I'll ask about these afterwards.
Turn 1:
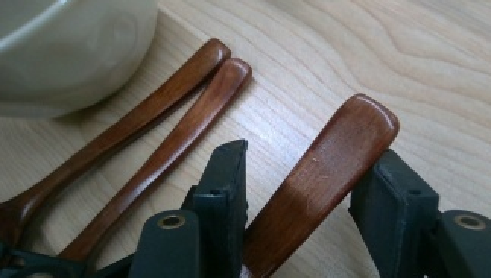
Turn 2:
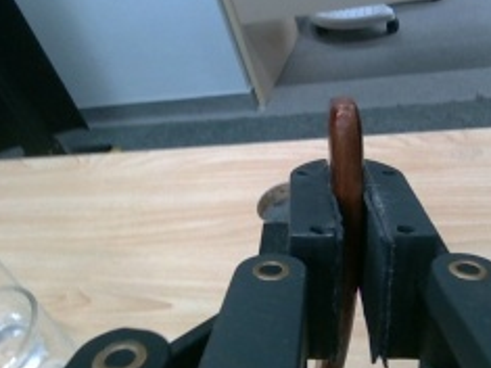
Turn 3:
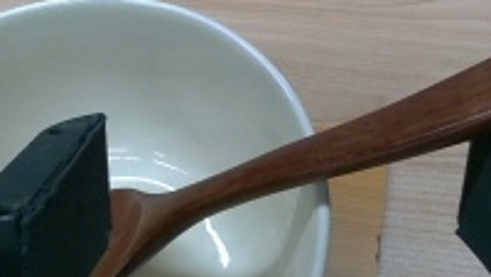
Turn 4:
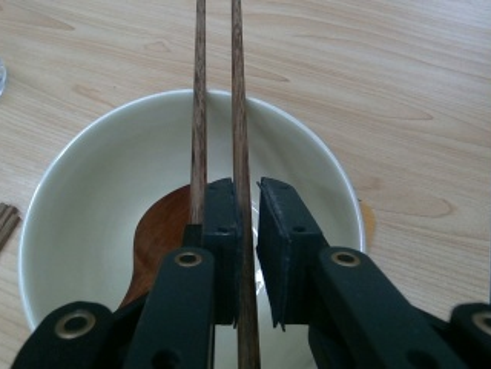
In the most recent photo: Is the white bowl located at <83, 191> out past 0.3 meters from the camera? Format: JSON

{"estimate": false}

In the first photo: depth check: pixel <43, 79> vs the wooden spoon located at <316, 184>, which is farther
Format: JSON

{"estimate": "pixel <43, 79>"}

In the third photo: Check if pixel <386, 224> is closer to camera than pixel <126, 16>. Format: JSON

{"estimate": false}

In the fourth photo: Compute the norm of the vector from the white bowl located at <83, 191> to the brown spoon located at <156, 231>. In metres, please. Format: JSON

{"estimate_m": 0.036}

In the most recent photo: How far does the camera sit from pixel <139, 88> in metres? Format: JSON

{"estimate_m": 0.231}

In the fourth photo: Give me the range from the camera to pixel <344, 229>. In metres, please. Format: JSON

{"estimate_m": 0.125}

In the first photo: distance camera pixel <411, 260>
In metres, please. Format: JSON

{"estimate_m": 0.071}

